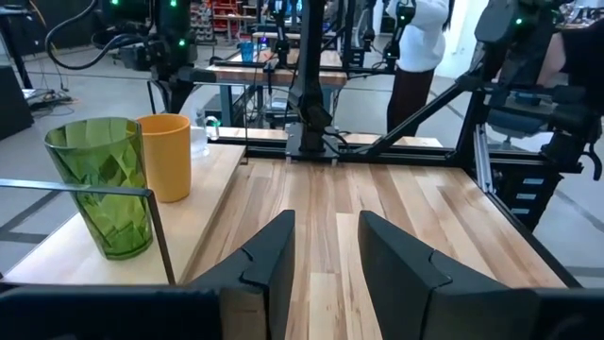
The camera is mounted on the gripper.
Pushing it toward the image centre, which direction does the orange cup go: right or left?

right

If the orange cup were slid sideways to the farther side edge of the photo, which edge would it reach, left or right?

right

